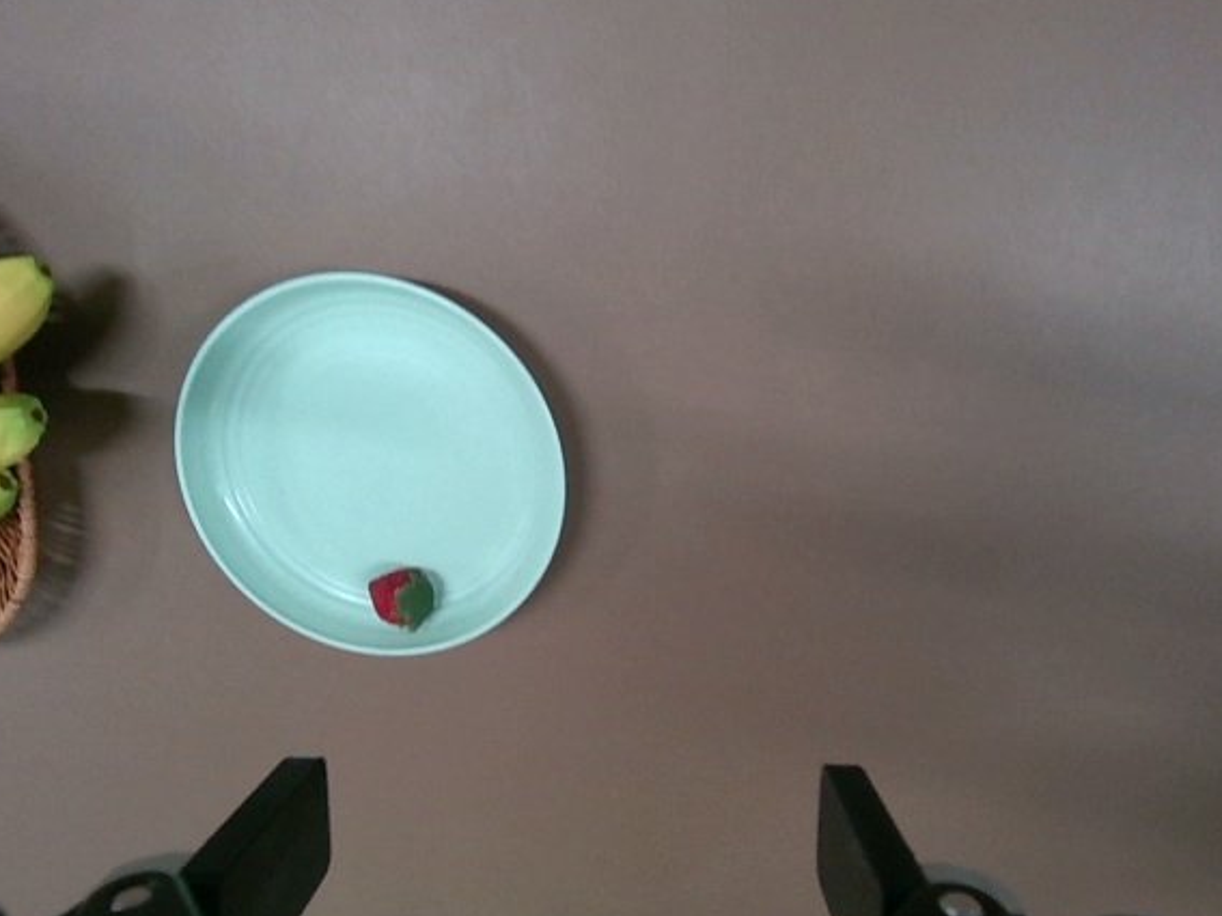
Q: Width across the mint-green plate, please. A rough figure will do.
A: 196 millimetres
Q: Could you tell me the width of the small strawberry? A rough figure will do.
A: 31 millimetres
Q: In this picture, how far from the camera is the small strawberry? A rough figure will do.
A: 432 millimetres
